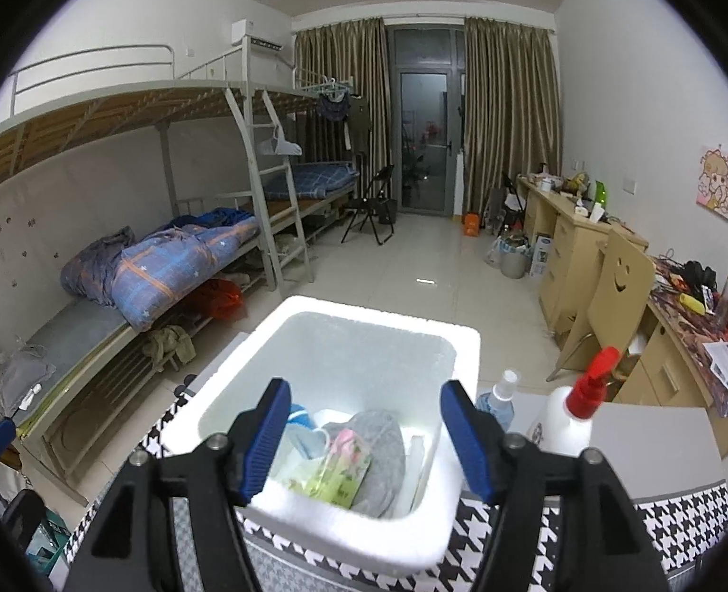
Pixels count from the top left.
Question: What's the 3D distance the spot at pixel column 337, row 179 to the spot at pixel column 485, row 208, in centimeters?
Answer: About 176.8 centimeters.

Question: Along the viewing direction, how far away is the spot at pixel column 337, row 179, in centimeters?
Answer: The camera is 308.0 centimeters from the spot at pixel column 337, row 179.

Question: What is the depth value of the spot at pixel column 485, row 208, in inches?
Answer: Roughly 124.1 inches.

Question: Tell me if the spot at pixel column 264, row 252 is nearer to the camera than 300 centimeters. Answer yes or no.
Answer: Yes.

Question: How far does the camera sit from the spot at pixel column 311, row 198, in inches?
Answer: Close to 110.3 inches.

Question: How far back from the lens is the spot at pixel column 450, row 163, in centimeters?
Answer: About 327.7 centimeters.

